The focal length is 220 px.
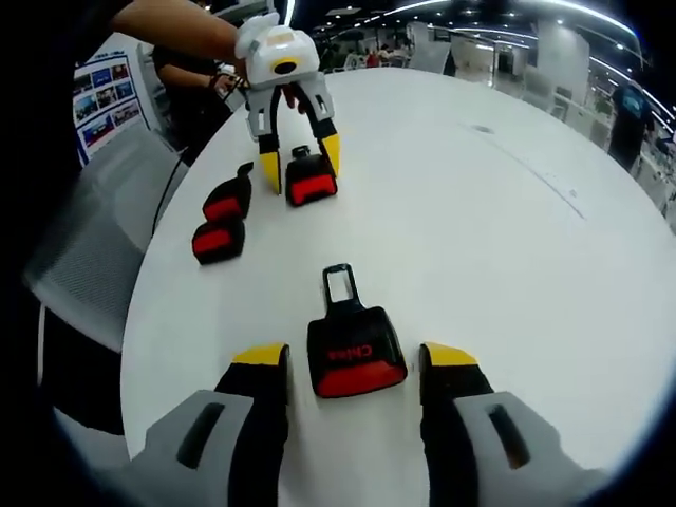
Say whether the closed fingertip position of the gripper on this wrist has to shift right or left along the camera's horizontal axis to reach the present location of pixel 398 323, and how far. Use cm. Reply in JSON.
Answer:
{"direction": "right", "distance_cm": 3.0}

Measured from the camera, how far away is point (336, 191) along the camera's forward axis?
232 mm

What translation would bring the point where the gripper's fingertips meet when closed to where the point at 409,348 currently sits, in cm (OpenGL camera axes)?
(3.5, 0.1, 0.1)

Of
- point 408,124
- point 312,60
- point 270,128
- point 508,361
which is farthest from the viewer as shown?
point 408,124

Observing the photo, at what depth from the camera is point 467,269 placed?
15.2 cm

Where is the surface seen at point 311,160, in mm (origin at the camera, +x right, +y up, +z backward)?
(-40, 102, -241)

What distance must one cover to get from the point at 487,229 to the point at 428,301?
9.5 centimetres

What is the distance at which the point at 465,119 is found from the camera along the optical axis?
371 millimetres

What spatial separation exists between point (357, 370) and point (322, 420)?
4.7cm

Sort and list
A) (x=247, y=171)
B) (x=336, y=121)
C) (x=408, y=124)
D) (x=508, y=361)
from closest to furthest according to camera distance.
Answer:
(x=508, y=361) → (x=247, y=171) → (x=408, y=124) → (x=336, y=121)

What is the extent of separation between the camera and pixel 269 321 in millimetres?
151

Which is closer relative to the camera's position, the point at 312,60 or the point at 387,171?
the point at 312,60

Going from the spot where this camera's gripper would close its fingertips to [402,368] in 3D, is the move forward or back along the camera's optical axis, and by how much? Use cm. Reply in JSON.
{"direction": "back", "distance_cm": 3.0}

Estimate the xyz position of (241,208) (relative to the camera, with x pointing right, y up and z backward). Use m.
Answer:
(-0.114, 0.044, -0.225)

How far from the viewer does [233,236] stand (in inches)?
7.44

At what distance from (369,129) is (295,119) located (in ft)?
0.80

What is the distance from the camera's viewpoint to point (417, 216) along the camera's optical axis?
198 mm

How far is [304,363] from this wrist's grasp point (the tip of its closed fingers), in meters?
0.03

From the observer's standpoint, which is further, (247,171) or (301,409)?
(247,171)

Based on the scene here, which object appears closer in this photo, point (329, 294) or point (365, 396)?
point (365, 396)

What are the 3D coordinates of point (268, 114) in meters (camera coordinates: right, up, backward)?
(-0.088, 0.154, -0.212)

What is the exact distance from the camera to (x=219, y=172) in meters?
0.36

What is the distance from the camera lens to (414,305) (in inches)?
5.60

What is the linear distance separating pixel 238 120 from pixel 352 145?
2.049 feet

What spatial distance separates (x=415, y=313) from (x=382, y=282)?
33 millimetres

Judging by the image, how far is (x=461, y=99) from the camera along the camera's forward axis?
1.636 feet

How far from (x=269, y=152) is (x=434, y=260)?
20.3cm
